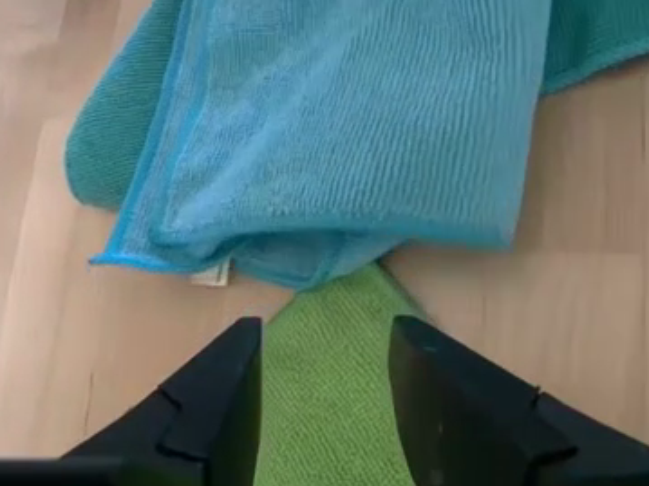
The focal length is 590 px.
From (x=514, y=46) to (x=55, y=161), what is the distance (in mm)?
232

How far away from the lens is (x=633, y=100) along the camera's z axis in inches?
7.11

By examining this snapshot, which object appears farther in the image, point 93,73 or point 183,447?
point 93,73

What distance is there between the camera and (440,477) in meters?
0.09

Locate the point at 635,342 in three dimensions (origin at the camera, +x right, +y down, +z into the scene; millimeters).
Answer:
(84, 27, 166)

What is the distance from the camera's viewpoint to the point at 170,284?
24.3 centimetres

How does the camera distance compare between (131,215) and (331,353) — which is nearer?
(331,353)

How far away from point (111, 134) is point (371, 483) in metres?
0.18

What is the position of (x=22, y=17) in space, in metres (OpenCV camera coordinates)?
(-0.187, -0.140, 0.345)

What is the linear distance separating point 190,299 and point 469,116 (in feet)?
0.42

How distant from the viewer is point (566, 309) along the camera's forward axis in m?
0.17

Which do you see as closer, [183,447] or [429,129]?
[183,447]

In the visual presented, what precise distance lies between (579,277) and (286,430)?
0.350 ft

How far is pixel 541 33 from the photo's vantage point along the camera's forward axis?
0.18 m

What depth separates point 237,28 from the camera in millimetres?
234

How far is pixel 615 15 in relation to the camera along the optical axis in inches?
7.38

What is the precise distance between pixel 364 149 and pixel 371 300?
52 millimetres

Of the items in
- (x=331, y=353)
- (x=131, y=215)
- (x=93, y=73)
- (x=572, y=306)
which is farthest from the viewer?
(x=93, y=73)

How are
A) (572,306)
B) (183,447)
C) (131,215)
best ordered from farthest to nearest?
1. (131,215)
2. (572,306)
3. (183,447)

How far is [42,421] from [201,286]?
0.349 feet

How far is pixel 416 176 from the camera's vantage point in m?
0.18

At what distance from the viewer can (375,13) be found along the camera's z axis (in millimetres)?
203

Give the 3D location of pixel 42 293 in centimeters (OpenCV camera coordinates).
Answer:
(-14.1, 2.5, 27.8)
